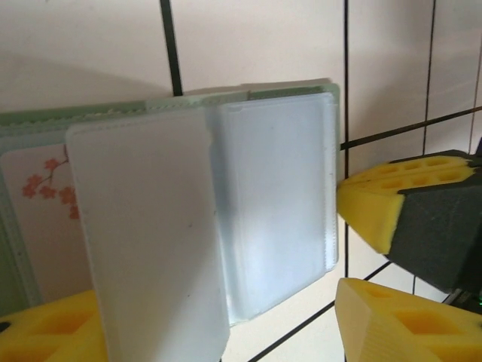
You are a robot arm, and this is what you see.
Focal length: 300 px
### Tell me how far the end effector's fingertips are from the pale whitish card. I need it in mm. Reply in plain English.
I estimate 69 millimetres.

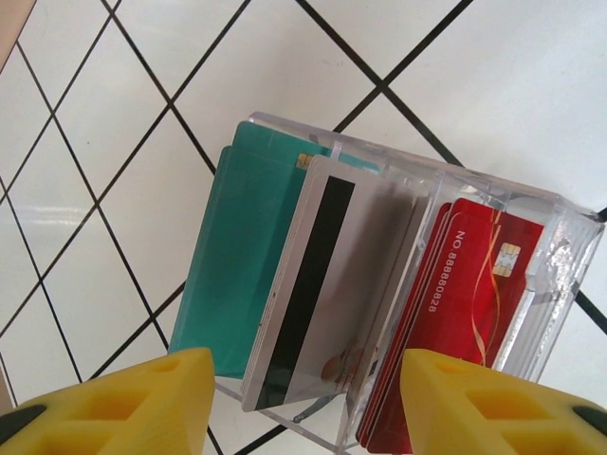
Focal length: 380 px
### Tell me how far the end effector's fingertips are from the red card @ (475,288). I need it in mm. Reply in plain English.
I estimate 59 millimetres.

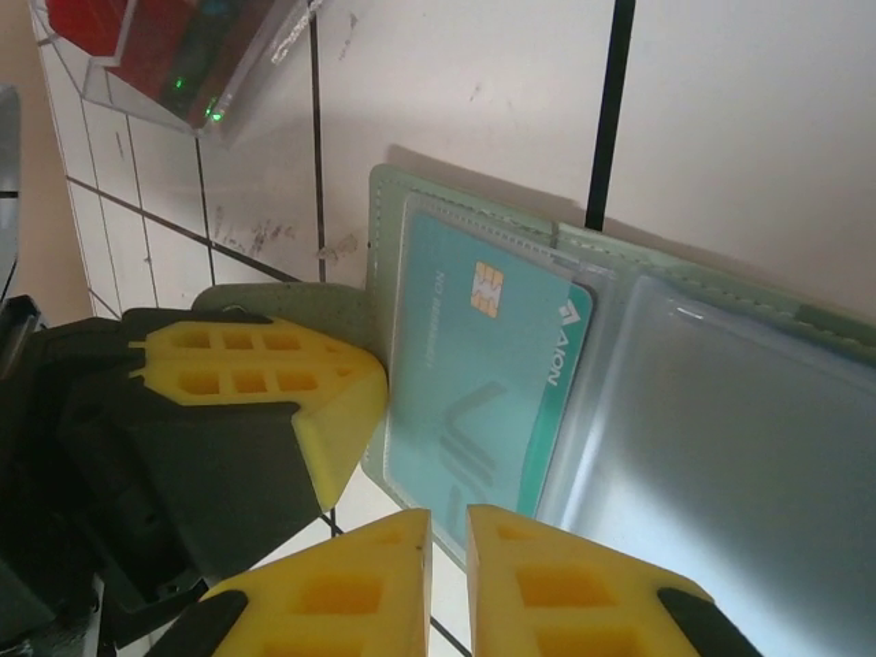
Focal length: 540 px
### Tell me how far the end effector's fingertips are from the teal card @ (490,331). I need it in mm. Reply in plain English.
I estimate 48 millimetres.

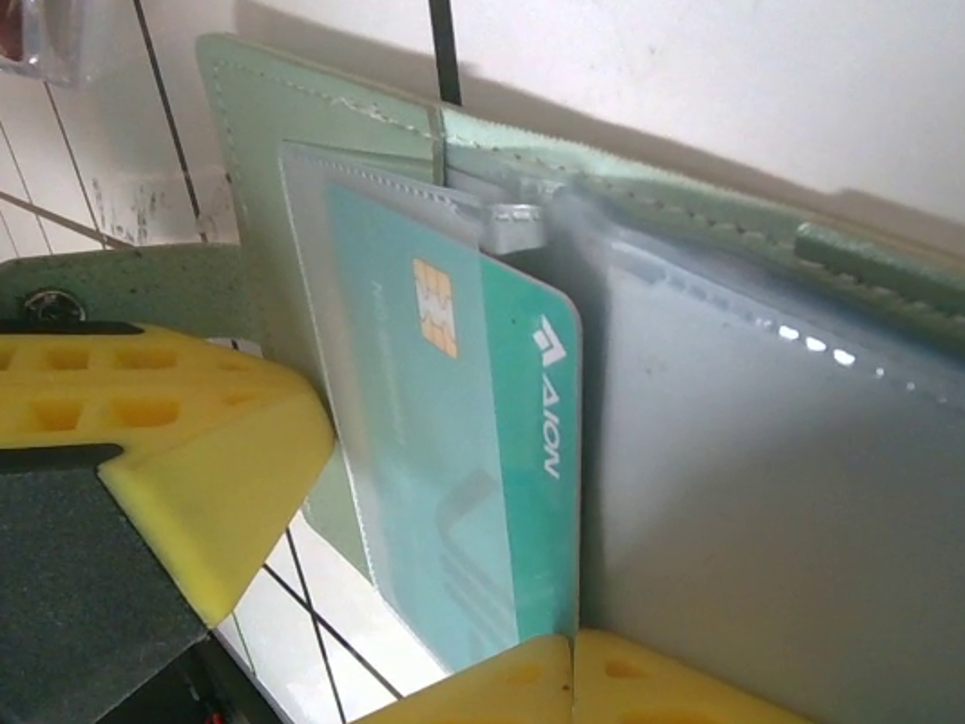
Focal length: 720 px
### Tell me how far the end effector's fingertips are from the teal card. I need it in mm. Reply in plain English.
I estimate 44 millimetres.

